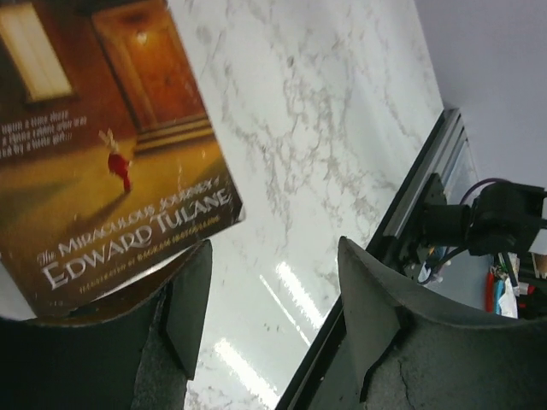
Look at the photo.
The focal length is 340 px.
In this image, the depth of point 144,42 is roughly 0.188 m.
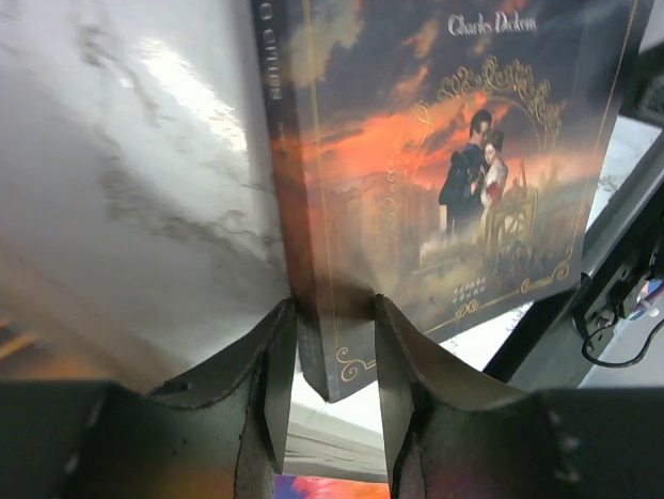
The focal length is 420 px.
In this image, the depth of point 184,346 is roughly 0.136 m.
